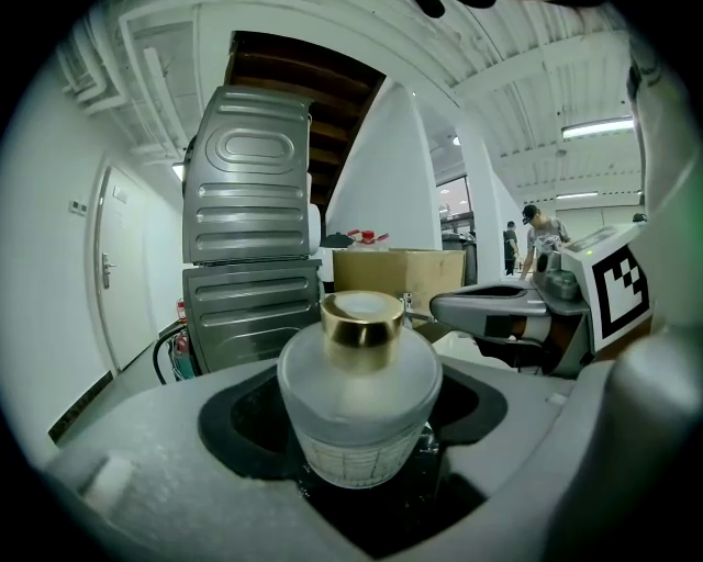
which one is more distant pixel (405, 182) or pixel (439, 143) Pixel (439, 143)
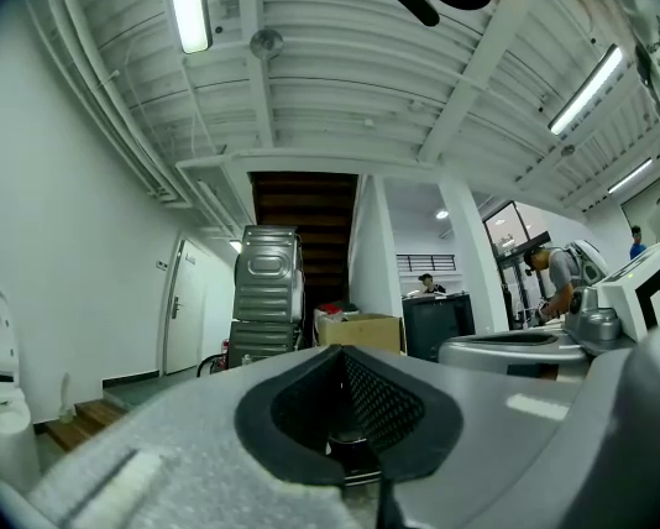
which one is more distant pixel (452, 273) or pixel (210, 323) Pixel (452, 273)
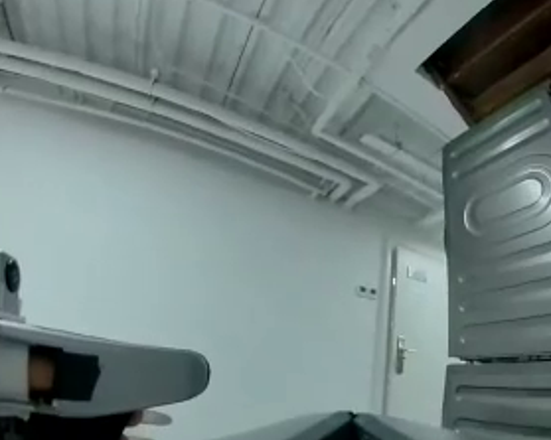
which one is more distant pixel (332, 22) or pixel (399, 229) Pixel (399, 229)
